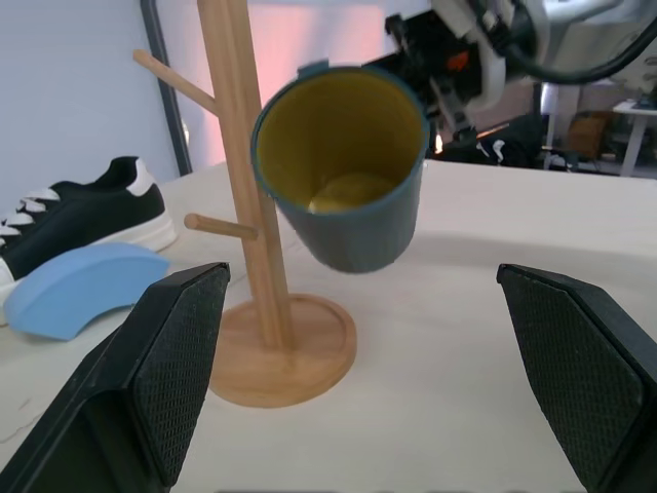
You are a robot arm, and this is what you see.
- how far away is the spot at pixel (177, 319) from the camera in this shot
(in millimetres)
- about 72 mm
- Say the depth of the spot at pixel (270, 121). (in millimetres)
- about 196 mm
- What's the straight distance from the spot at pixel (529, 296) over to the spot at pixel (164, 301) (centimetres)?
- about 7.6 cm
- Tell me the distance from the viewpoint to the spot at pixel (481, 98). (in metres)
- about 0.245 m
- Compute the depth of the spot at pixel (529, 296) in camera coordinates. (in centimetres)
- about 8.9 cm
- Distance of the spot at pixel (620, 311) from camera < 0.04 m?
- no
